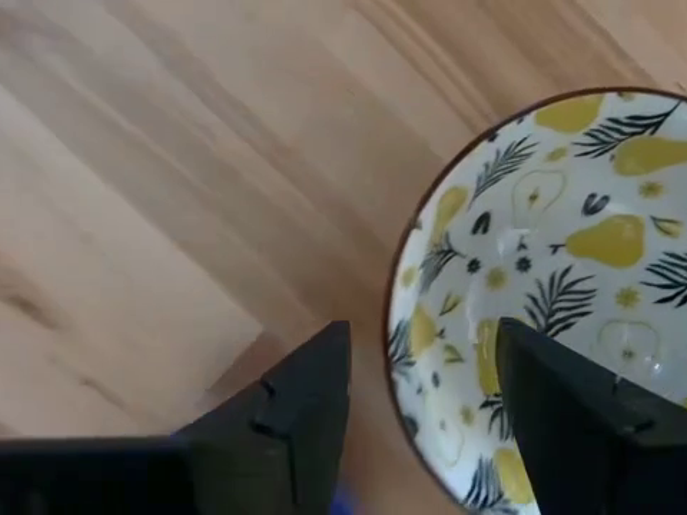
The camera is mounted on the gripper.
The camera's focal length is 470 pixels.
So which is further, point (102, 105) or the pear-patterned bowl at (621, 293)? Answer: Point (102, 105).
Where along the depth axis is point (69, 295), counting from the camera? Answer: 6.8 inches.
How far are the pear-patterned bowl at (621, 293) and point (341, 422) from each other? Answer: 4.2 inches.
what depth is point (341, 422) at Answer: 3.5 inches.
